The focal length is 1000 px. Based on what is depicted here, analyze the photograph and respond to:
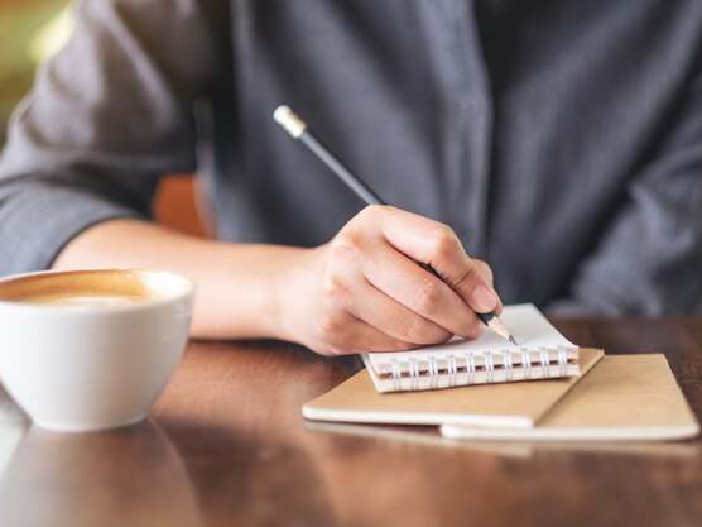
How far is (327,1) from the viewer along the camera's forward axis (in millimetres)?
1234

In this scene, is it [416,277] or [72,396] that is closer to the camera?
[72,396]

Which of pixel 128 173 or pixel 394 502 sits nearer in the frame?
pixel 394 502

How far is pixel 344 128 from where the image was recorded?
1264 millimetres

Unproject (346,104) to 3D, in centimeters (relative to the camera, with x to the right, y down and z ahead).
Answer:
(-1, -20, 126)

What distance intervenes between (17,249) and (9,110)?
178 cm

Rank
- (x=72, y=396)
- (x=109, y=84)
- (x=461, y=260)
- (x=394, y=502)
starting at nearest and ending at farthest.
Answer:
(x=394, y=502)
(x=72, y=396)
(x=461, y=260)
(x=109, y=84)

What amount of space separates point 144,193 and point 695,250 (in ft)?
2.30

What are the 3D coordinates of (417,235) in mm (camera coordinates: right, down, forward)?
(47, -20, 713)

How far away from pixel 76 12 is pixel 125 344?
727 mm

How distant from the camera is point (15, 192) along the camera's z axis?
1.06m

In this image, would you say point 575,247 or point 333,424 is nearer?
point 333,424

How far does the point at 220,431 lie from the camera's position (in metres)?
0.63

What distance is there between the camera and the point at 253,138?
50.7 inches

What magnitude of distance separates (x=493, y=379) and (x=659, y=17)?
30.5 inches

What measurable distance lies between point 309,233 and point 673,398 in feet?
2.31

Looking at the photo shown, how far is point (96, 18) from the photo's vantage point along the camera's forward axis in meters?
1.16

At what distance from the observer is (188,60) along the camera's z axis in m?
1.20

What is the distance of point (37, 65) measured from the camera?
2.56m

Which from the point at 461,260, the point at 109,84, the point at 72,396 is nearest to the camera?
the point at 72,396

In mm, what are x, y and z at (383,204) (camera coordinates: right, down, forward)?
(27, -49, 825)

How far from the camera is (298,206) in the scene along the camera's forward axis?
4.25 feet

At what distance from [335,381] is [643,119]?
726 mm
